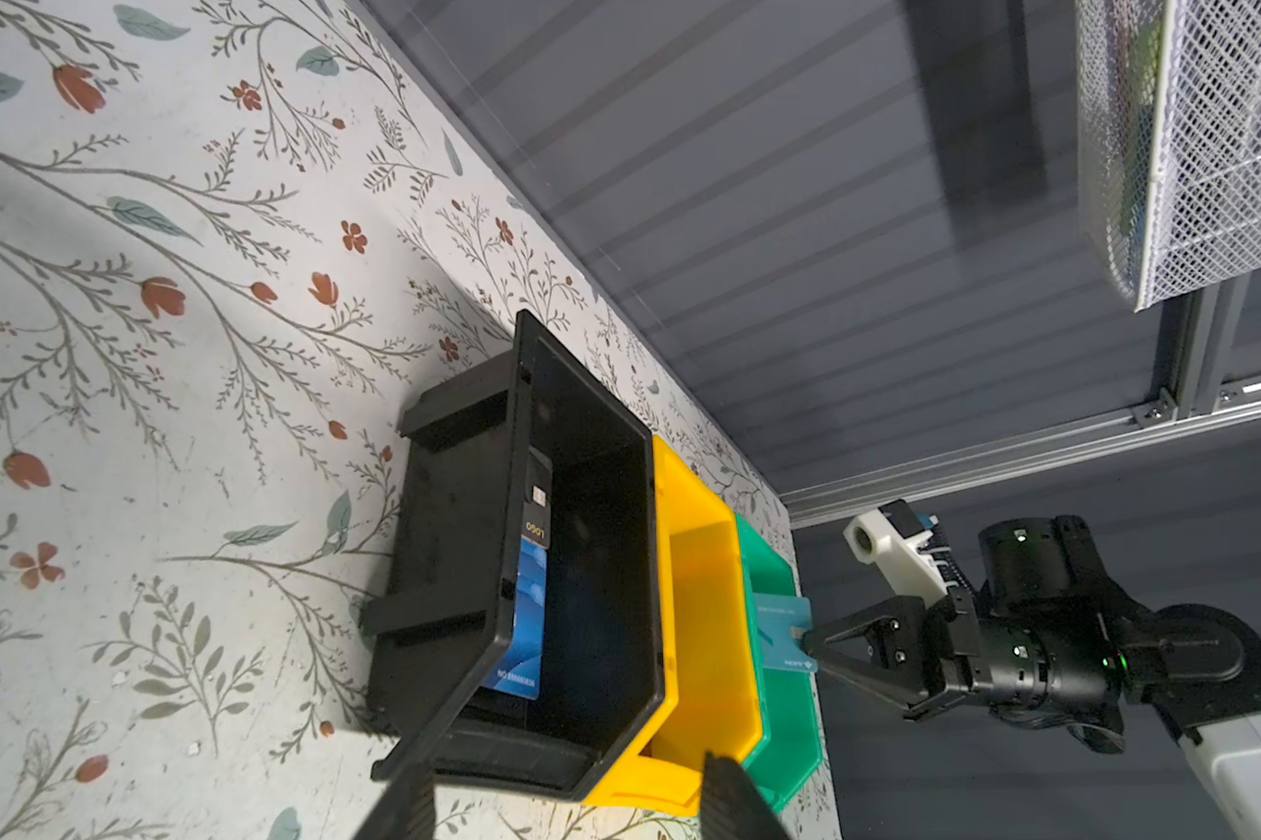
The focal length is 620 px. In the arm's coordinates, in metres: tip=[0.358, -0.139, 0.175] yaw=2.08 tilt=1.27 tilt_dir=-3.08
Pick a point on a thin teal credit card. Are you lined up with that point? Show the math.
Thin teal credit card: pixel (787, 635)
Going straight down, the gripper lands at: (103, 826)
Offset right in the picture ~ 0.371 m
Offset up in the picture ~ 0.123 m
Picture right, in the arm's axes = (cos(yaw), sin(yaw)) = (cos(2.08), sin(2.08)) = (-0.487, 0.873)
Picture up, in the arm's axes = (-sin(yaw), cos(yaw)) = (-0.873, -0.487)
Move = offset right * picture right + offset up * picture up = 0.371 * (-0.487, 0.873) + 0.123 * (-0.873, -0.487) = (-0.288, 0.264) m
Goal = tip + move = (0.358, -0.139) + (-0.288, 0.264) = (0.070, 0.125) m
Length of the move = sqrt((-0.288)**2 + 0.264**2) = 0.391 m
Lined up (within 0.02 m)? 0.391 >= 0.02, so no
